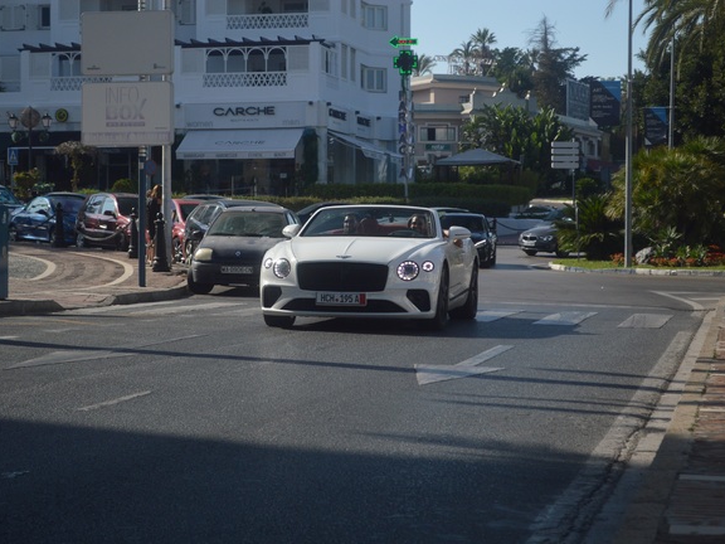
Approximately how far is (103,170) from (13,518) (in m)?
59.1

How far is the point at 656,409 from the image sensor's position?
10.0m

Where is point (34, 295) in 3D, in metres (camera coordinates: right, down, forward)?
(-4.91, 0.35, 19.56)

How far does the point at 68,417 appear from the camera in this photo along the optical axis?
880 centimetres

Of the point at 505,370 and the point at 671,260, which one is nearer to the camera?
the point at 505,370

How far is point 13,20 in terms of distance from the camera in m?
68.0

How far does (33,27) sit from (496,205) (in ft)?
85.8

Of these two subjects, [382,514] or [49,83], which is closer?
[382,514]

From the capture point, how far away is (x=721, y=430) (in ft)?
28.0

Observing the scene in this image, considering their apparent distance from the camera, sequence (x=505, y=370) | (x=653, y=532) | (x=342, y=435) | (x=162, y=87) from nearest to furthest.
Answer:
(x=653, y=532), (x=342, y=435), (x=505, y=370), (x=162, y=87)

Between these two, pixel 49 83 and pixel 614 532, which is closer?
pixel 614 532

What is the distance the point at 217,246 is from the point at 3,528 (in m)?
16.1

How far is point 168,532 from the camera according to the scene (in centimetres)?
581

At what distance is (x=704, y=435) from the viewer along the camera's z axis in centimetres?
833

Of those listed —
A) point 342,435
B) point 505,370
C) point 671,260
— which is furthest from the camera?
point 671,260

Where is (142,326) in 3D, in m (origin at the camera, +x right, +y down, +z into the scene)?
(-2.59, 0.65, 15.42)

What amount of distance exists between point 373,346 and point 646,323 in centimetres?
569

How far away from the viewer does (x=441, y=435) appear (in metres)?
8.46

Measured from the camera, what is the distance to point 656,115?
62.1 metres

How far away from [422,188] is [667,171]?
24.3 metres

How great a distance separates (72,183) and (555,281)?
37.9m

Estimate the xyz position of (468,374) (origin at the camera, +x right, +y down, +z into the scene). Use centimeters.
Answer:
(94, 90, 1151)

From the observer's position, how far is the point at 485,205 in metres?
60.2
